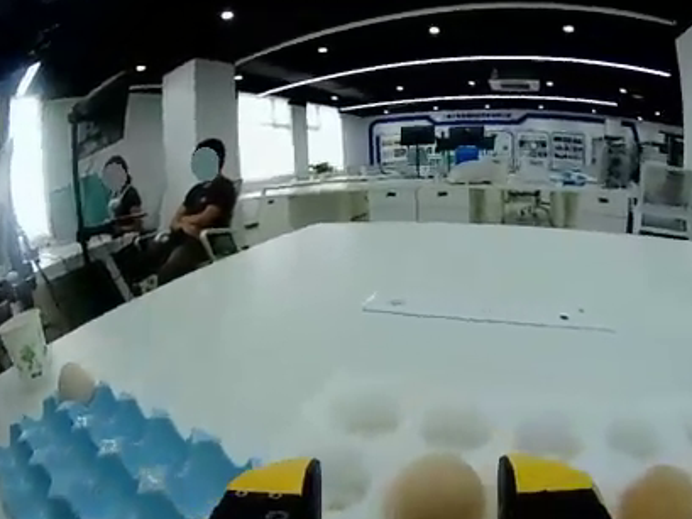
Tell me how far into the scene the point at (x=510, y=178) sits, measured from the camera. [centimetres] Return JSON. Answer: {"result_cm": 285.1}
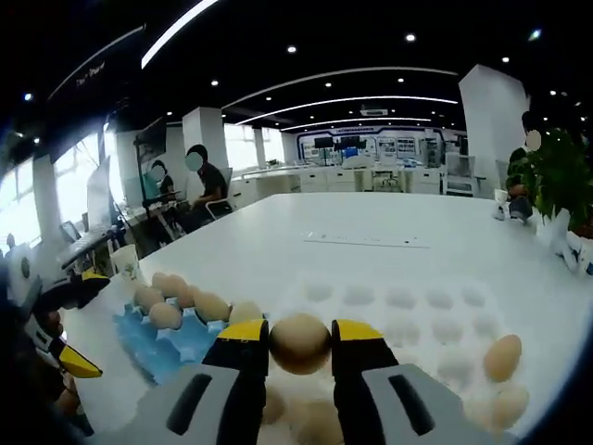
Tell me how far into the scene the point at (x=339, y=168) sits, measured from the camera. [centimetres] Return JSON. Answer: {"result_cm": 255.3}
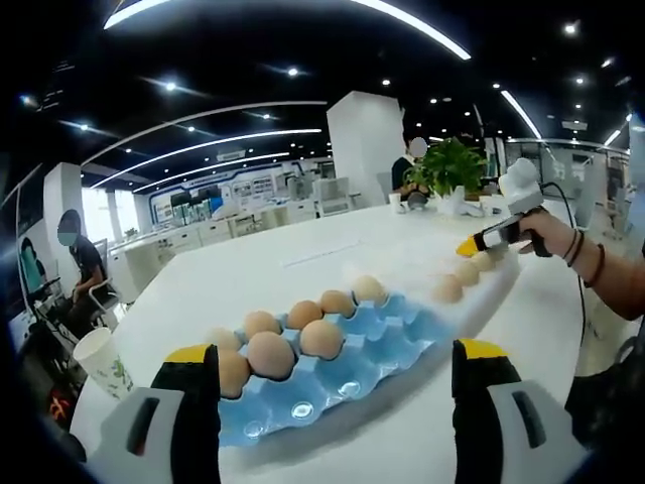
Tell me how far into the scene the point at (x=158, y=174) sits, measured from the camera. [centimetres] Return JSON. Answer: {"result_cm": 452.9}
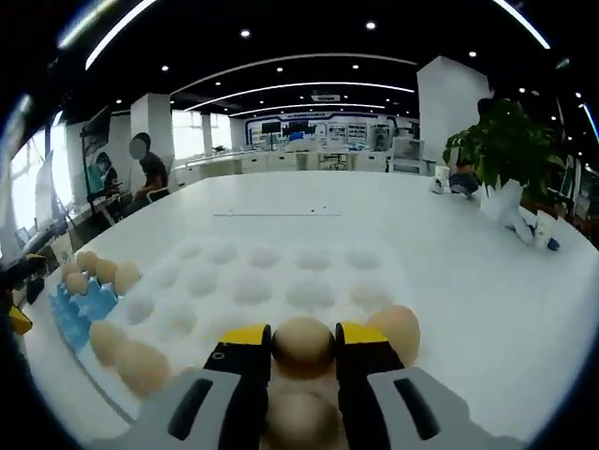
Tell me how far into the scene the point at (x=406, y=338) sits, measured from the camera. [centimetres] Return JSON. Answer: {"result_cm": 8.8}
